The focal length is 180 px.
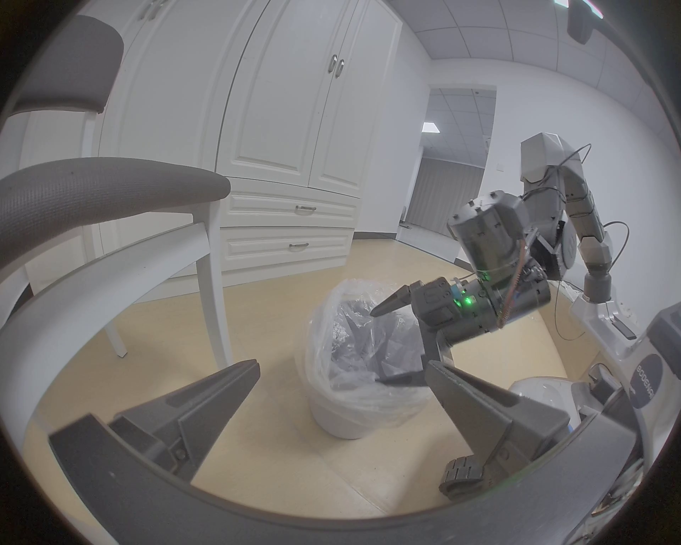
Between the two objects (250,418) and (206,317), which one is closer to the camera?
(206,317)

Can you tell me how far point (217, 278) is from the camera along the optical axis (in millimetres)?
223

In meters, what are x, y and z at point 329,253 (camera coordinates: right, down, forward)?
(-0.061, -0.116, 1.068)

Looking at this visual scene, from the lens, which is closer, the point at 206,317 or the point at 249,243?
the point at 206,317

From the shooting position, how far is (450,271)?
68.87 inches

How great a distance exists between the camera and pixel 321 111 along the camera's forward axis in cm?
63.3

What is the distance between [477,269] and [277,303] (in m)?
0.68

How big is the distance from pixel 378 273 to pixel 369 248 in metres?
0.62

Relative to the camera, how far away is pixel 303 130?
24.97 inches

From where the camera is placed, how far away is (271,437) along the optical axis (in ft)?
0.91

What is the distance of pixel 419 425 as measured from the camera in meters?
0.35

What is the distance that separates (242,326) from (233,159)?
22.47 inches

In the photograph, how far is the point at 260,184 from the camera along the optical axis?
62.1cm

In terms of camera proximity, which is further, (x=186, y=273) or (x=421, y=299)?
(x=186, y=273)

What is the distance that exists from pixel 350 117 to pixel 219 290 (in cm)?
96.6

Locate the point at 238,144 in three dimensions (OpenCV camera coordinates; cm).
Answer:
(-35.0, -44.5, 50.2)

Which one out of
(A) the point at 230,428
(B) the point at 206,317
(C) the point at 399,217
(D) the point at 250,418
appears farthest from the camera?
(C) the point at 399,217

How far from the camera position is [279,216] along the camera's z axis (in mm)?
740

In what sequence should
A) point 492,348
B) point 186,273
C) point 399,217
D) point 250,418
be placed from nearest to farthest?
point 250,418 → point 186,273 → point 492,348 → point 399,217

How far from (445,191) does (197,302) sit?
273.43 inches

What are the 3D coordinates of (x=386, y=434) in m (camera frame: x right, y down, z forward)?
(0.105, 0.362, 0.325)

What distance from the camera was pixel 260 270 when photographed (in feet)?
2.65

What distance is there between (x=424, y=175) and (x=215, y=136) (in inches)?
274.11
